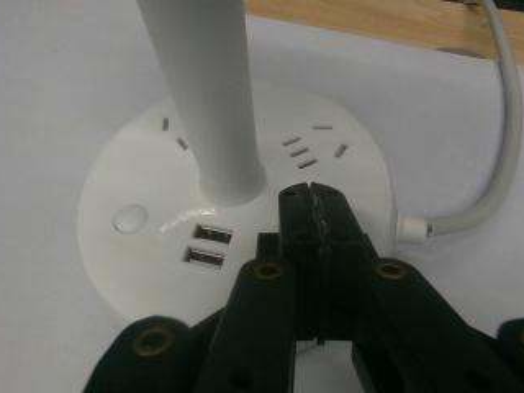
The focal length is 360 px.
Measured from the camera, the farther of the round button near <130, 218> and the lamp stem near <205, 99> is the round button.
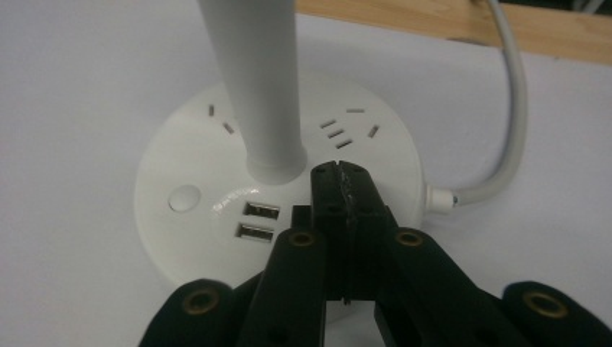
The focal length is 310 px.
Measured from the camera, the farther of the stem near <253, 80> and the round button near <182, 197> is the round button.
